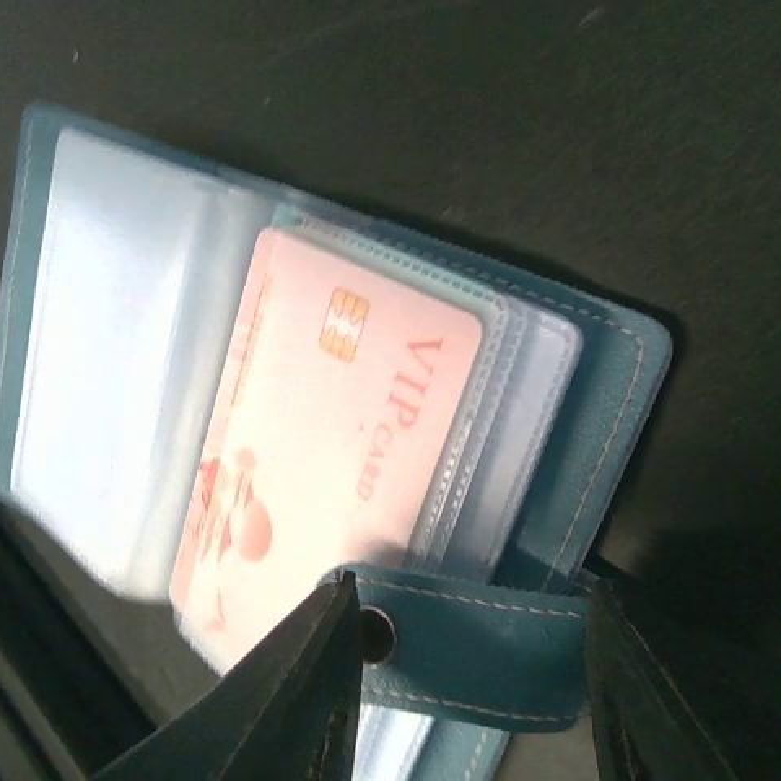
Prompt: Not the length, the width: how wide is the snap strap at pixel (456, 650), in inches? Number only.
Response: 0.8

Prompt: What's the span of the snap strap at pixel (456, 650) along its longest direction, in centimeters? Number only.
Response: 3.3

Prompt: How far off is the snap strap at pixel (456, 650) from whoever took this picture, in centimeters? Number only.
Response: 9.5

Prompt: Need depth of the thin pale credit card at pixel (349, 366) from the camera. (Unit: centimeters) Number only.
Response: 10.9

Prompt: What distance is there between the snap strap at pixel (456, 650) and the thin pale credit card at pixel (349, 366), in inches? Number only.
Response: 1.9

